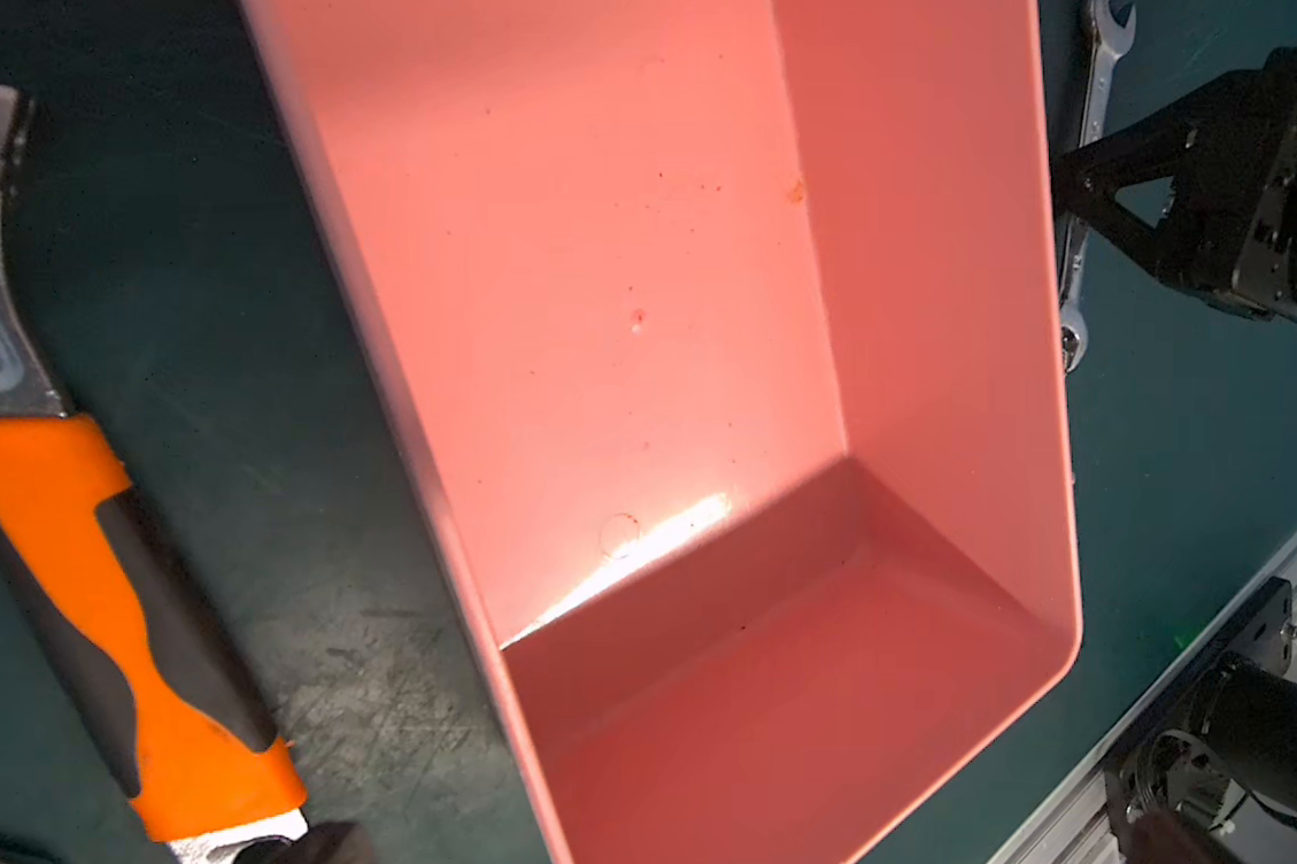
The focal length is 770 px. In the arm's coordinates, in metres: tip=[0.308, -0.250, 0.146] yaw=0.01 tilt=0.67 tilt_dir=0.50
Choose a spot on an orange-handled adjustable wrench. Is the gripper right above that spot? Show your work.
Orange-handled adjustable wrench: pixel (107, 599)
Going straight down, the gripper lands at: (471, 496)
Offset right in the picture ≈ -0.073 m
Offset up in the picture ≈ -0.002 m
Picture right, in the arm's axes = (cos(yaw), sin(yaw)) = (cos(0.01), sin(0.01)) = (1.000, 0.010)
Picture up, in the arm's axes = (-sin(yaw), cos(yaw)) = (-0.010, 1.000)
Move = offset right · picture right + offset up · picture up = -0.073 · (1.000, 0.010) + (-0.002) · (-0.010, 1.000) = (-0.073, -0.003) m
New position = tip + move = (0.308, -0.250) + (-0.073, -0.003) = (0.235, -0.253) m
Length of the move = √((-0.073)² + (-0.003)²) = 0.073 m
Lined up (within 0.02 m)? 0.073 ≥ 0.02, so no
